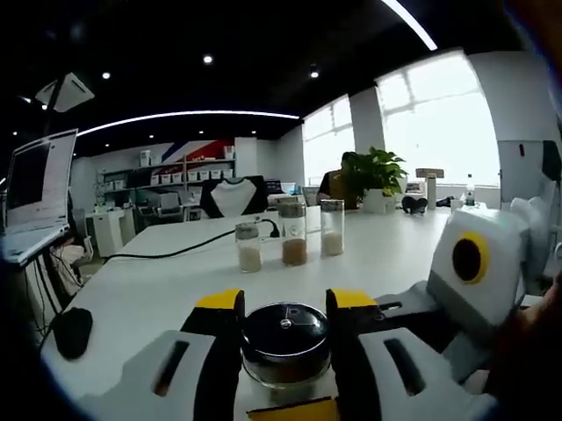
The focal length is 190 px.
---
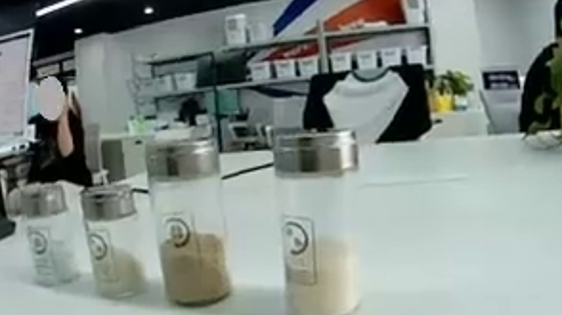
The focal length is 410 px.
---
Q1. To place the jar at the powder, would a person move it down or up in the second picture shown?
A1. down

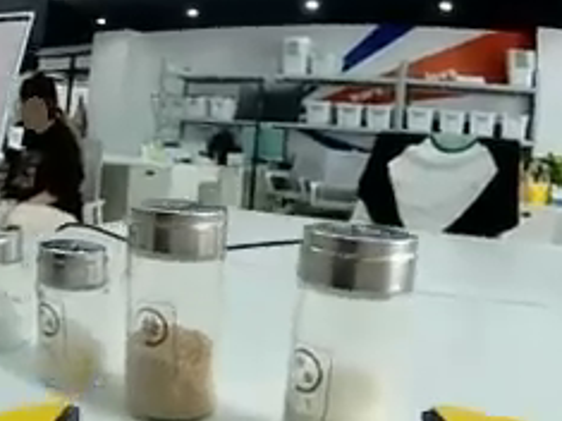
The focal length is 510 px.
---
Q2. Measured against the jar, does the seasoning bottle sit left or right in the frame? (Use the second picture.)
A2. left

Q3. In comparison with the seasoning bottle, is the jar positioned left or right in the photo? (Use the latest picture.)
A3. right

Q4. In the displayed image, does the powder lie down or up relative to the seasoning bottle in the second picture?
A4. down

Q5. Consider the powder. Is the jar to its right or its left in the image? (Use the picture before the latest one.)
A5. right

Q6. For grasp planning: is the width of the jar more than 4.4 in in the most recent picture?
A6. no

